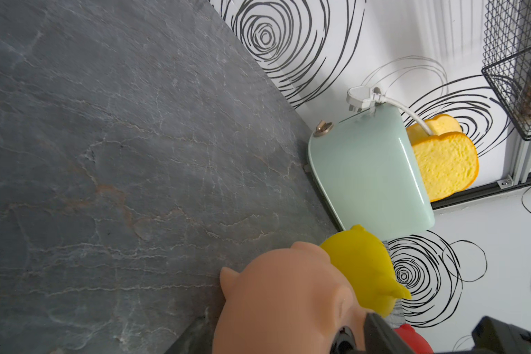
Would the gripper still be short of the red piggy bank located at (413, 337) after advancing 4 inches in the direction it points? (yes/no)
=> Yes.
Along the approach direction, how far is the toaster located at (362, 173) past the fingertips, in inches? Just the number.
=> 10.8
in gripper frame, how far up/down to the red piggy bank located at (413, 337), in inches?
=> down by 11.5
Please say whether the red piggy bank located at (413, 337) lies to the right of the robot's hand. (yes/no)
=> Yes.
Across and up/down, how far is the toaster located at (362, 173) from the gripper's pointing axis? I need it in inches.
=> right by 4.7 and down by 2.3
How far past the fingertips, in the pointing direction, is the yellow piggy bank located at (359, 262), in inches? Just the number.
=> 6.0
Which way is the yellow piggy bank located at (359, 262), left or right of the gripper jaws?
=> right
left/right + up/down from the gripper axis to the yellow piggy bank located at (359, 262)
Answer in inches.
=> right by 3.5 and down by 4.5
